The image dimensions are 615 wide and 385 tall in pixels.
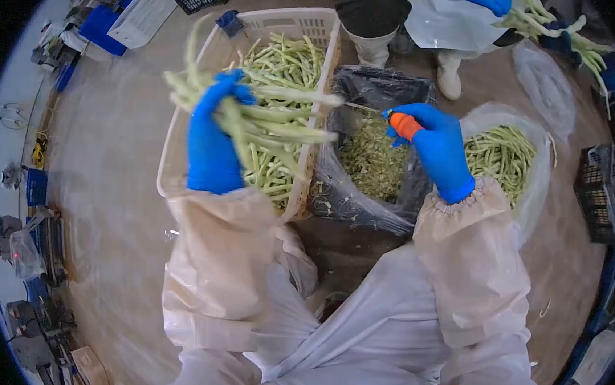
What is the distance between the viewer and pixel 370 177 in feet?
2.023

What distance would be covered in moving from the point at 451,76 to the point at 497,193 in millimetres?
678

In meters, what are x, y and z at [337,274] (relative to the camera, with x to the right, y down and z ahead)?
(0.099, 0.267, 0.693)

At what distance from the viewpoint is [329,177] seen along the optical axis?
1.678 ft

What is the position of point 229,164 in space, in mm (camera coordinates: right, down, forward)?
(-83, -31, 225)

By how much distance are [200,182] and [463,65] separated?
1.105m

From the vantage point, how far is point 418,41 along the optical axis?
0.447 m

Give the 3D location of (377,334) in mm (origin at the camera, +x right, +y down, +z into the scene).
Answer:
(119, 244, 313)

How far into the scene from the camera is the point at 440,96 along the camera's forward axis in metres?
0.714

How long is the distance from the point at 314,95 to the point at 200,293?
0.262 m

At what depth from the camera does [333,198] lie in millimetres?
504

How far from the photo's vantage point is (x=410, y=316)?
30.0cm

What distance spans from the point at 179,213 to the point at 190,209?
0.043ft

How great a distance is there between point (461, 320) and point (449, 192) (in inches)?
7.11

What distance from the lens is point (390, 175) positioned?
1.998 feet

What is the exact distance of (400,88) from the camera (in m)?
0.554

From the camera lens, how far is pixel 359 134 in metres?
0.630
